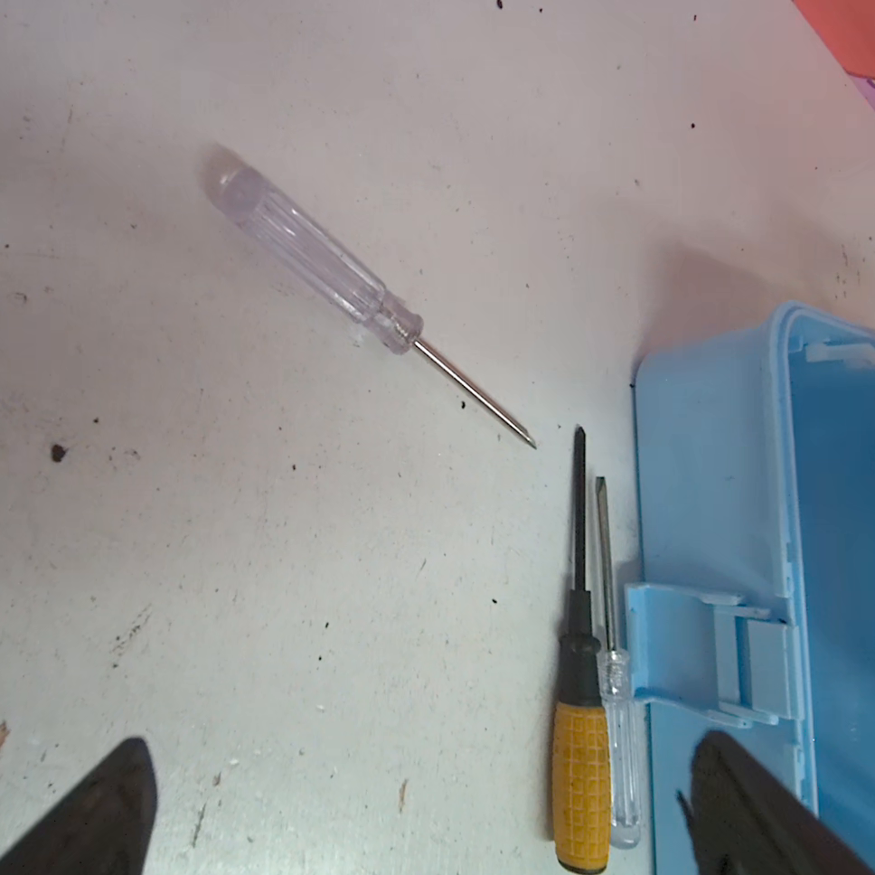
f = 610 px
To center the screwdriver at (258, 207) on the tool axis, the gripper moves 48 mm left and 60 mm up.
By my estimate, the screwdriver at (258, 207) is 193 mm from the camera.
